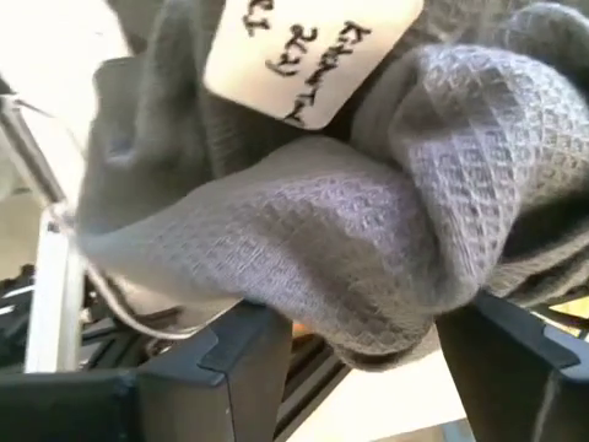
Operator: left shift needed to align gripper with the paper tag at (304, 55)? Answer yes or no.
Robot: yes
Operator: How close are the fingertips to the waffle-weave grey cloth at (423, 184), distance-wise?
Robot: roughly 4.4cm
